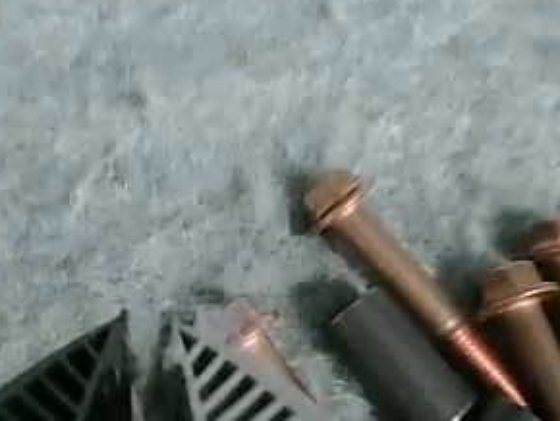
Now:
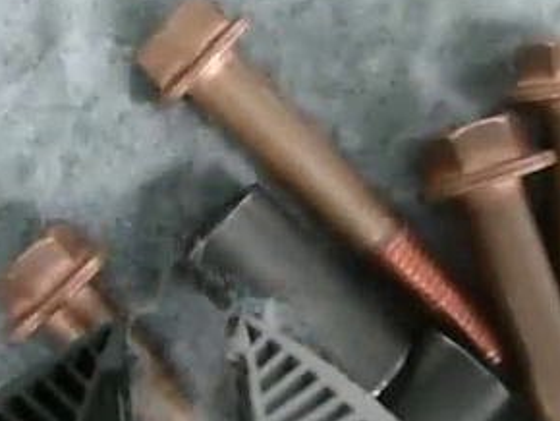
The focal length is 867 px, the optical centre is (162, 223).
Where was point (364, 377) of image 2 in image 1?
[445, 408]
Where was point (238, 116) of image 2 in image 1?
[362, 242]
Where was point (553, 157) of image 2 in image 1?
out of view
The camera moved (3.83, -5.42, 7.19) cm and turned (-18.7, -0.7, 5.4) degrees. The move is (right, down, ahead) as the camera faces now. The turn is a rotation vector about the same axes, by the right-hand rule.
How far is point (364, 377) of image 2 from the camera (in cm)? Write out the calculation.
Same point in image 1: (445, 408)
Lens distortion: small
Without the rotation = (445, 408) rotated by (18.7, 0.7, -5.4) degrees = (456, 95)
Shift in y = 95 - 377 = -282 px
Pixels from centre = 95 - 223 = -128 px
Depth = (focal length * move down - pixels from centre * move ahead) / shift = (867 * (-5.42) - (-128) * 7.19) / (-282) = (-4699.14 - (-920.32)) / (-282) = -3778.82 / (-282) = 13.4 cm
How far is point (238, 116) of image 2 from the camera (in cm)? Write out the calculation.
Same point in image 1: (362, 242)
Lens distortion: small
Without the rotation = (362, 242) rotated by (18.7, 0.7, -5.4) degrees = (371, -71)
Shift in y = -71 - 116 = -187 px
Pixels from centre = -71 - 223 = -294 px
Depth = (focal length * move down - pixels from centre * move ahead) / shift = (867 * (-5.42) - (-294) * 7.19) / (-187) = (-4699.14 - (-2113.86)) / (-187) = -2585.28 / (-187) = 13.8 cm
